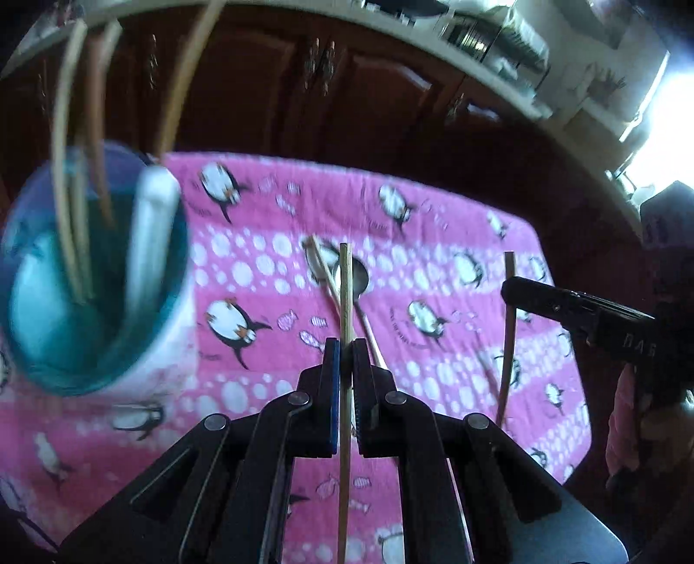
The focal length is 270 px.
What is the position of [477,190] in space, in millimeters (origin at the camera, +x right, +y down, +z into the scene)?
(554, -386, 958)

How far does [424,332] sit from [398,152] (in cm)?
69.0

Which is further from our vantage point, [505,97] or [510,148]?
[510,148]

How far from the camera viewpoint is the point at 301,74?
0.498 meters

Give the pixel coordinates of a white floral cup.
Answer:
[87, 282]

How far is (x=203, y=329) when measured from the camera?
19.4 cm

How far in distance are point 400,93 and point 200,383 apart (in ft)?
2.537

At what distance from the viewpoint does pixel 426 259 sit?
0.314 metres

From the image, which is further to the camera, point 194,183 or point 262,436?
point 194,183

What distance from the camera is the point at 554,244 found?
2.282 feet

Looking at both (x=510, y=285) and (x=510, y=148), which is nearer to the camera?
(x=510, y=285)

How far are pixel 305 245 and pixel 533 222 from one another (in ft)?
2.959

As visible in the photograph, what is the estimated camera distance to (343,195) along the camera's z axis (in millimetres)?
277

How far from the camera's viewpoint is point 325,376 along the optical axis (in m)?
0.092

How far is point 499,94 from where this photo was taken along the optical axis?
580mm

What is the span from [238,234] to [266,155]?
0.553 metres

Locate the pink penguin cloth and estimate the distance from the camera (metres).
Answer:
(433, 269), 0.312 metres

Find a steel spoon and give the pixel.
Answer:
(359,277)

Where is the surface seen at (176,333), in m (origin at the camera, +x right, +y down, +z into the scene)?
(-0.072, 0.022, 0.098)

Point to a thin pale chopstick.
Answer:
(345, 303)

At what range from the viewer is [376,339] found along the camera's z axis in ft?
0.789
